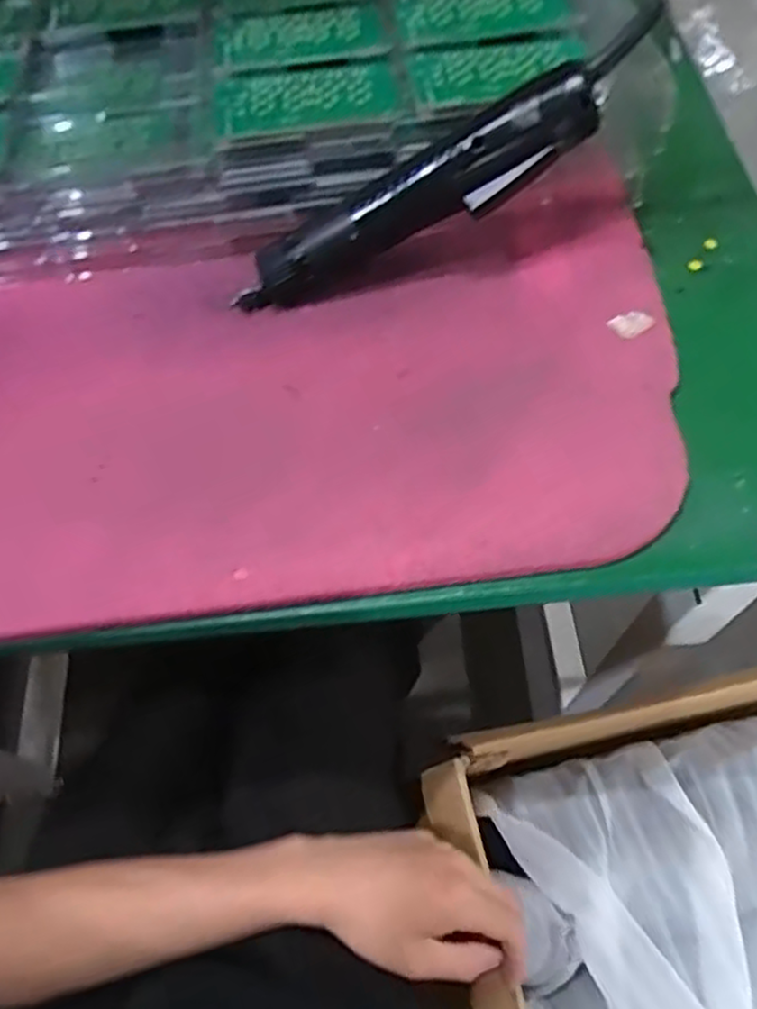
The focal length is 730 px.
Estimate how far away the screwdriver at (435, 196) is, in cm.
40.1
